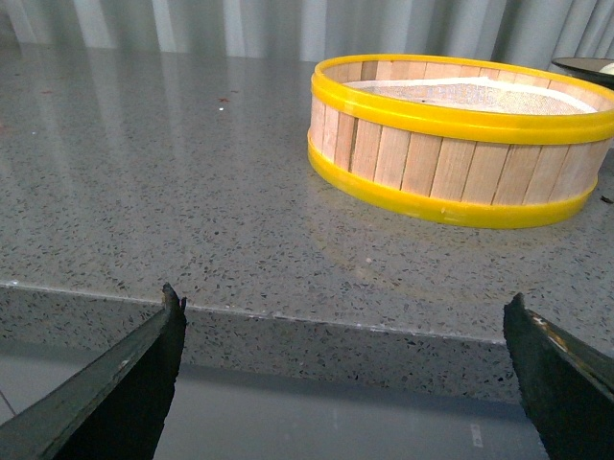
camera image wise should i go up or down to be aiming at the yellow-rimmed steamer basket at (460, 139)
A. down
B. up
B

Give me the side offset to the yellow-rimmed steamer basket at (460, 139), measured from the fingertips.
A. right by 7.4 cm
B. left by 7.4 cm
A

